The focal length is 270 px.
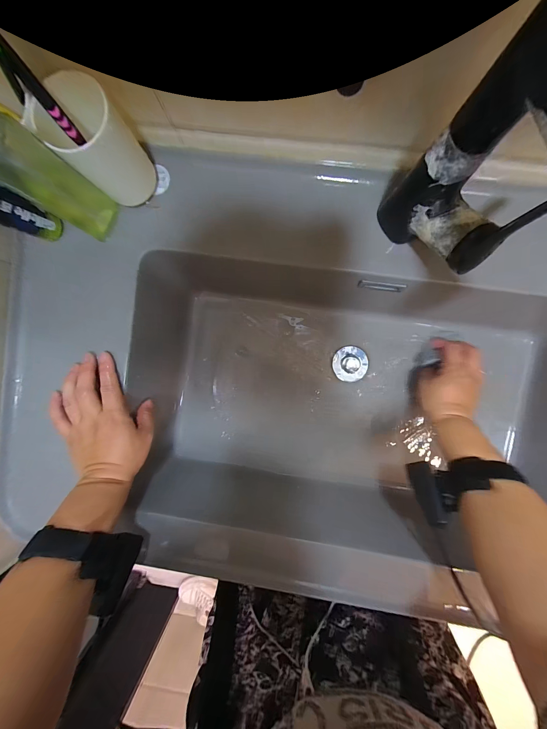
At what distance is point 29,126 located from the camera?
8.59 inches

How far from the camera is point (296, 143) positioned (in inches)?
11.20

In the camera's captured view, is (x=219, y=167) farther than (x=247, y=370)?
No

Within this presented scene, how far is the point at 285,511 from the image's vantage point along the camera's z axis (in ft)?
1.35

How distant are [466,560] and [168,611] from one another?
4.561ft

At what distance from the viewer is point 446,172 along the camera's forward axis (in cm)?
20.2

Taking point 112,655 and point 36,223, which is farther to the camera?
point 112,655

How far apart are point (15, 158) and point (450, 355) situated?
20.25 inches

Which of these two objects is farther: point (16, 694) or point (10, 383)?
point (10, 383)

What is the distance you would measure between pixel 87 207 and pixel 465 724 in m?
0.62

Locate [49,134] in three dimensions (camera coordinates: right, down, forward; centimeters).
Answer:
(-19.1, -19.6, 23.1)

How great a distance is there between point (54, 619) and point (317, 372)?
0.39m

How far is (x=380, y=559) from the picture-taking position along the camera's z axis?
1.242 ft

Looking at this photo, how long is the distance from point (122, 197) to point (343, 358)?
366mm

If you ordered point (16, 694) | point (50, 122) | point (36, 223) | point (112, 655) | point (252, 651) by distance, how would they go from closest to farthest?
point (16, 694)
point (50, 122)
point (36, 223)
point (252, 651)
point (112, 655)

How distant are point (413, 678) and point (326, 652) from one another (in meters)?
0.09

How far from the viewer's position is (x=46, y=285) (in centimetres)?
36.2

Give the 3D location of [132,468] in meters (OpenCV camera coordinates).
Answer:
(-0.168, 0.124, 0.322)

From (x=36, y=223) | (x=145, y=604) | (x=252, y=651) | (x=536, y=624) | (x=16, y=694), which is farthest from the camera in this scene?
(x=145, y=604)

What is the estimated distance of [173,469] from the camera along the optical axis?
15.97 inches

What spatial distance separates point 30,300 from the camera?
13.37 inches

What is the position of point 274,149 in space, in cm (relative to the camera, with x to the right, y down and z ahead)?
(0.1, -23.0, 28.9)

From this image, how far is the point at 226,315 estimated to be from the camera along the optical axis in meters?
0.45
